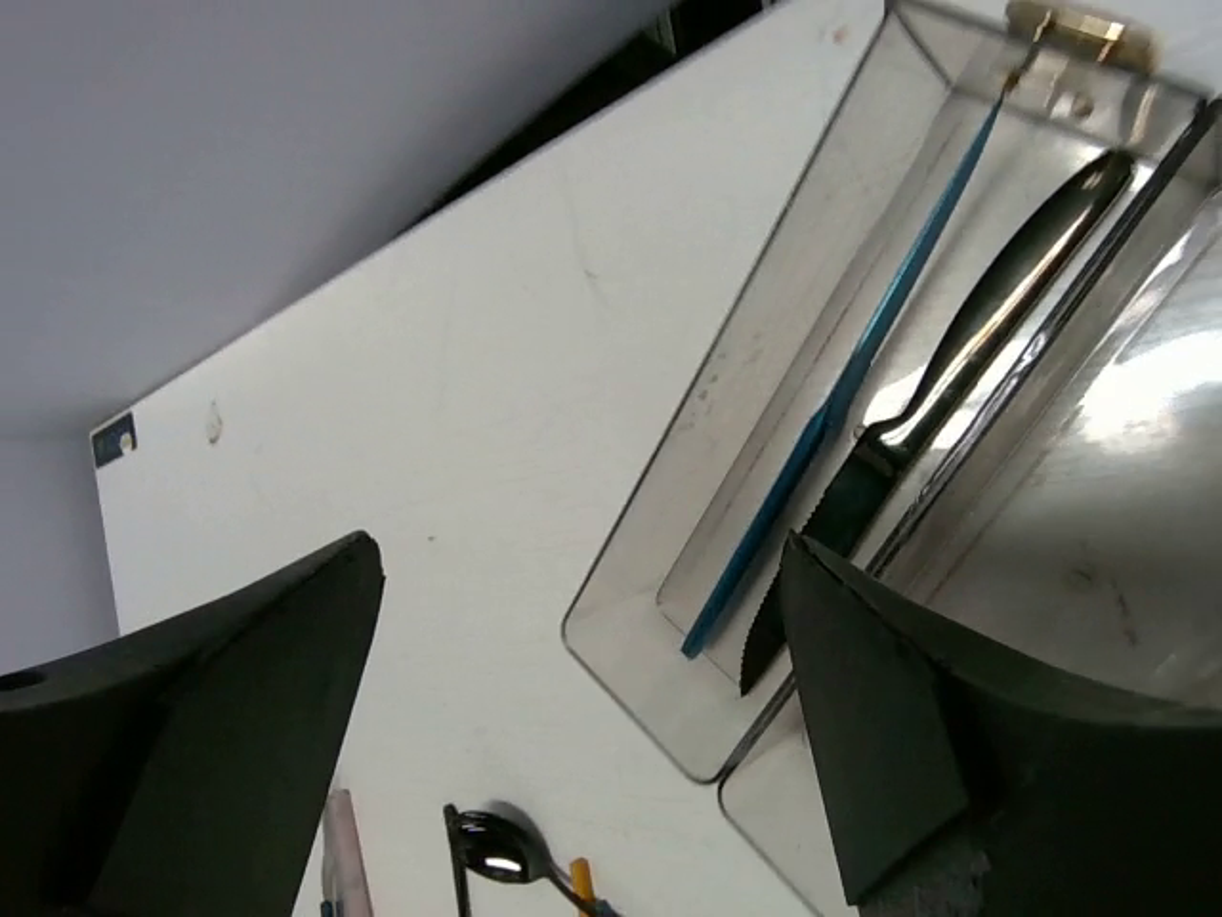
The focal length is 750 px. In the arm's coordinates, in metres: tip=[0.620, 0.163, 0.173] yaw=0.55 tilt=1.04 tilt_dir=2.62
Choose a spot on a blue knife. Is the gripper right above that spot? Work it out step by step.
Blue knife: pixel (841, 402)
Spot straight below the gripper: (854, 510)
Error right in the picture: about -0.005 m
Error up in the picture: about 0.037 m
Picture right, in the arm's axes = (cos(yaw), sin(yaw)) = (cos(0.55), sin(0.55)) = (0.853, 0.523)
Picture up, in the arm's axes = (-sin(yaw), cos(yaw)) = (-0.523, 0.853)
Move = error right * picture right + error up * picture up = -0.005 * (0.853, 0.523) + 0.037 * (-0.523, 0.853) = (-0.024, 0.029) m
New position = tip + move = (0.620, 0.163) + (-0.024, 0.029) = (0.596, 0.192) m
Distance to move = sqrt((-0.024)^2 + 0.029^2) = 0.038 m
Lined up (within 0.02 m)? 0.038 >= 0.02, so no
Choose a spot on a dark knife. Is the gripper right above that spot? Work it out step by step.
Dark knife: pixel (955, 354)
Spot straight below the gripper: (854, 510)
Error right in the picture: about 0.032 m
Error up in the picture: about 0.052 m
Picture right, in the arm's axes = (cos(yaw), sin(yaw)) = (cos(0.55), sin(0.55)) = (0.853, 0.523)
Picture up, in the arm's axes = (-sin(yaw), cos(yaw)) = (-0.523, 0.853)
Move = error right * picture right + error up * picture up = 0.032 * (0.853, 0.523) + 0.052 * (-0.523, 0.853) = (0.000, 0.061) m
New position = tip + move = (0.620, 0.163) + (0.000, 0.061) = (0.620, 0.224) m
Distance to move = sqrt(0.000^2 + 0.061^2) = 0.061 m
Lined up (within 0.02 m)? 0.061 >= 0.02, so no
